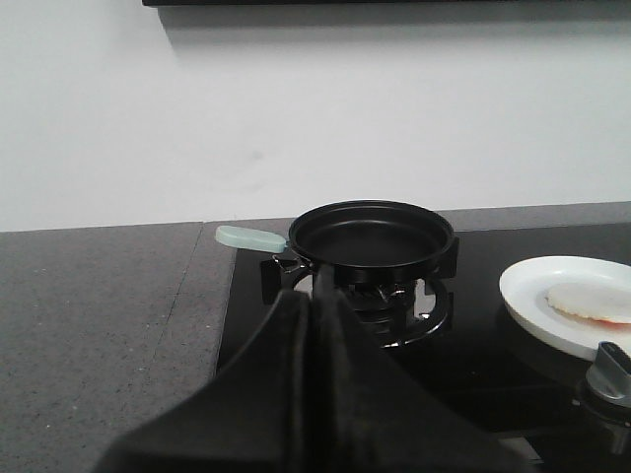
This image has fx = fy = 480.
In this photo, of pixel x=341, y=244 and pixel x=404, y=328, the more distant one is pixel x=341, y=244.
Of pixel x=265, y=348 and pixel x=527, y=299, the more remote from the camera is pixel x=527, y=299.
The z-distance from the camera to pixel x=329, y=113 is 723 millimeters.
